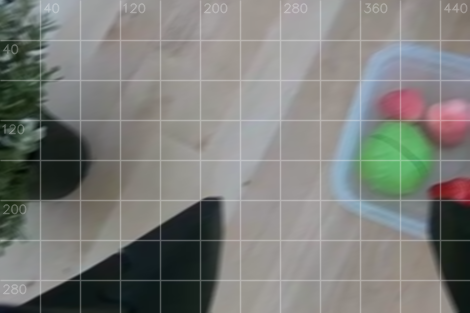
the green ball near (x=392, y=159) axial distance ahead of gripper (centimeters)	17.3
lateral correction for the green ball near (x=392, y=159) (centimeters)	right 5.9
